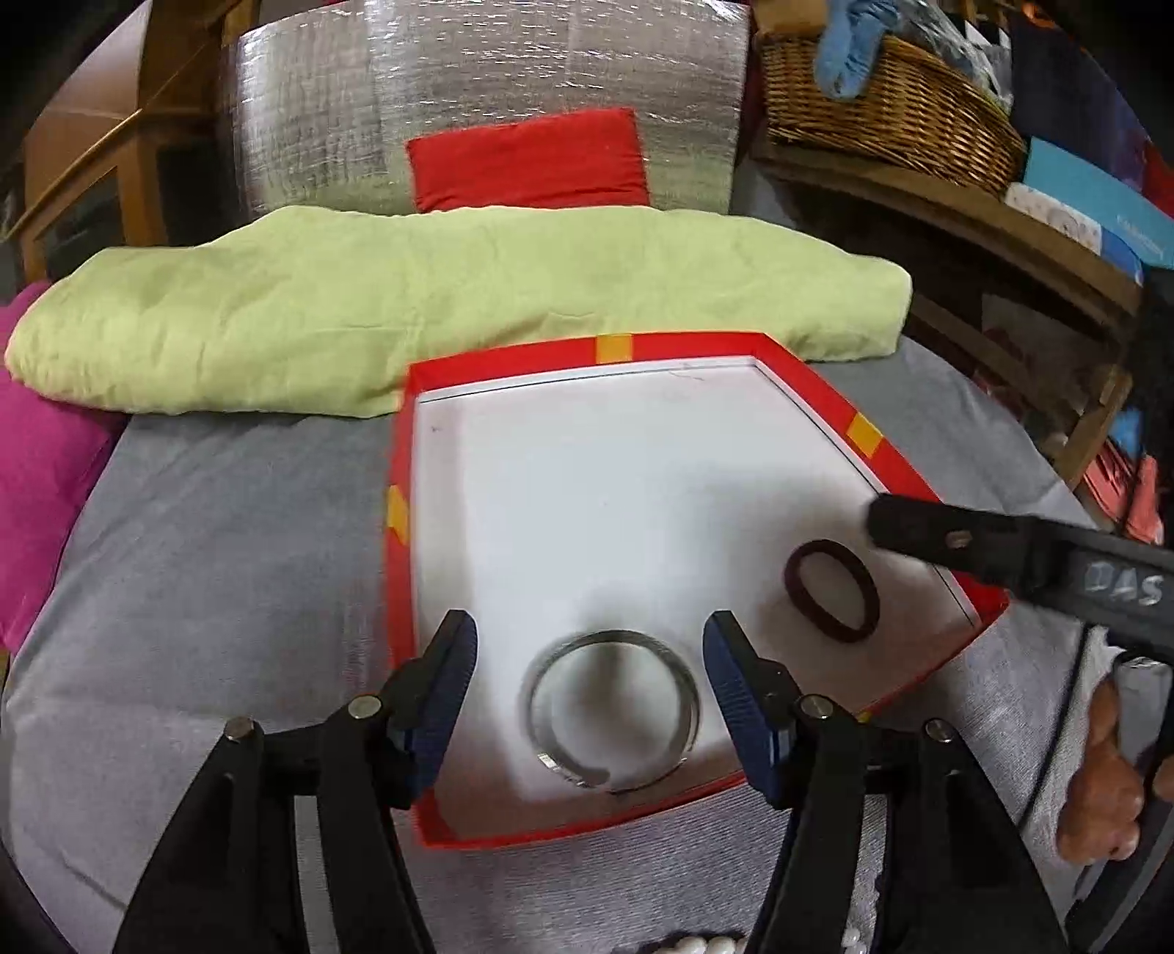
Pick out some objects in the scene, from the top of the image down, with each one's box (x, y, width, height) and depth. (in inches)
red cushion: [406, 108, 244, 104]; 23.6 in
white tray: [388, 333, 618, 514]; 8.8 in
dark brown bracelet: [784, 539, 96, 105]; 6.6 in

